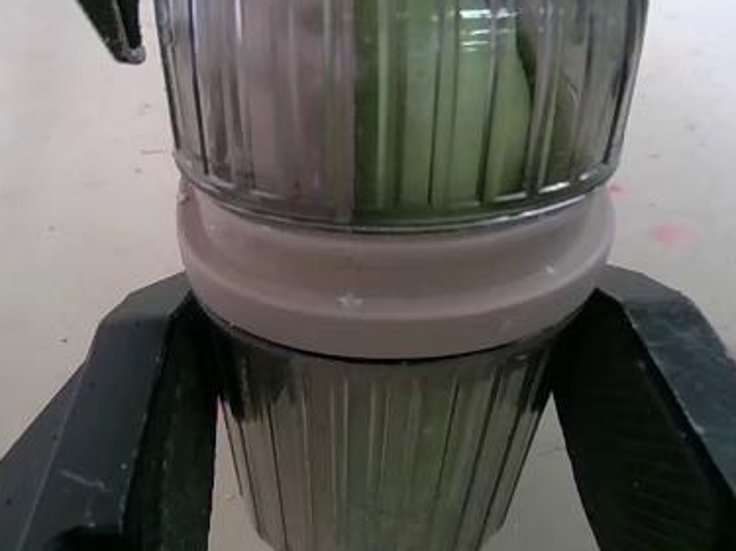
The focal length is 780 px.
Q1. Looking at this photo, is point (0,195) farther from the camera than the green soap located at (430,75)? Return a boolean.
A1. true

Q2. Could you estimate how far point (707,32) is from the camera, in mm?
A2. 251 mm

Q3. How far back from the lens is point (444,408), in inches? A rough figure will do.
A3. 3 in

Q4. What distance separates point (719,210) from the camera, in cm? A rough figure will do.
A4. 19 cm

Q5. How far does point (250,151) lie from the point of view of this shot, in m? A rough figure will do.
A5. 0.06 m

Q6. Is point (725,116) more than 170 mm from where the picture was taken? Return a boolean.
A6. true

